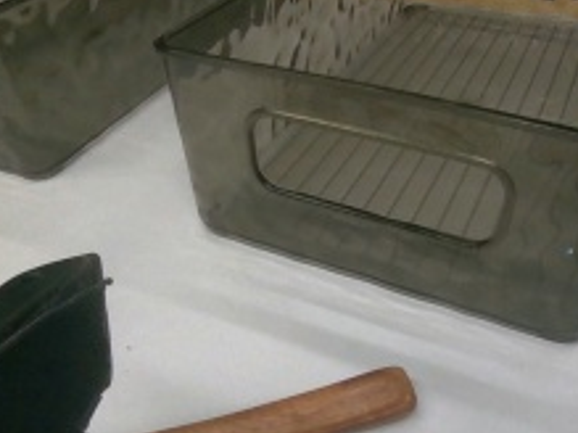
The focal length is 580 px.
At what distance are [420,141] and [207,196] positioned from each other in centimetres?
9.3

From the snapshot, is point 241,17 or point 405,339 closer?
point 405,339

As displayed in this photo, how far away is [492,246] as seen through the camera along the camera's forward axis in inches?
6.64

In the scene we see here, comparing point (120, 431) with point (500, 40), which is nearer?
point (120, 431)

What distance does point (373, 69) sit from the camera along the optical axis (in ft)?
1.080

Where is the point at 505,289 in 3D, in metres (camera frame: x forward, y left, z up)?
(0.176, -0.068, -0.023)

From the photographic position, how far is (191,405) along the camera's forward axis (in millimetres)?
174

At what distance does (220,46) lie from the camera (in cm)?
21.8

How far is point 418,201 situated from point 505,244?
0.229 feet

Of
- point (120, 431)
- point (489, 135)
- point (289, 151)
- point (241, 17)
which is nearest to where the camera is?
point (489, 135)

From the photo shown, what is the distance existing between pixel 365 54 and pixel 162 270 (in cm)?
19.3

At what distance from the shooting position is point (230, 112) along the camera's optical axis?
0.186m

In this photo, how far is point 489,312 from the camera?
0.184 meters

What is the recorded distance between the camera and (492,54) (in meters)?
0.335

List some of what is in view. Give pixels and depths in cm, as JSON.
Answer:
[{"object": "wooden spoon", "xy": [259, 426], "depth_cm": 16.0}]

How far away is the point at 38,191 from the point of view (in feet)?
0.877

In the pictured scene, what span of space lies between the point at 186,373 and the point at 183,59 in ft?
0.323

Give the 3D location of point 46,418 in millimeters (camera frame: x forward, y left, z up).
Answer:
(69, 29, -24)
